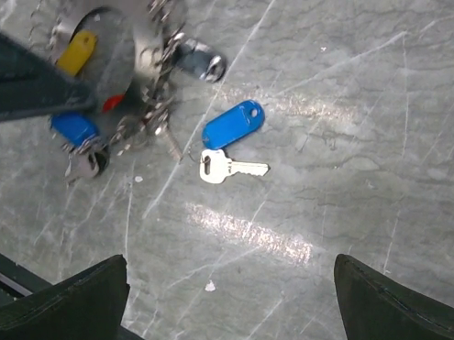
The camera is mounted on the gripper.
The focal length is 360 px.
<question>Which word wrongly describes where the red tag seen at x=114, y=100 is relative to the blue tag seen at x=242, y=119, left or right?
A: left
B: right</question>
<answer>B</answer>
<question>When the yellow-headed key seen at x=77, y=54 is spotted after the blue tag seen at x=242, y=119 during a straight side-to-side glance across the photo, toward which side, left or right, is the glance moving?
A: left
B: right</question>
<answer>A</answer>
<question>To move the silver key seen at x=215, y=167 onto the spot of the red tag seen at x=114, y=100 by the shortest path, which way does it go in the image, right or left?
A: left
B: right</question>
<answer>A</answer>
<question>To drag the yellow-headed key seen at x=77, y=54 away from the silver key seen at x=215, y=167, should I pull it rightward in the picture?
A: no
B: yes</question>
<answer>A</answer>
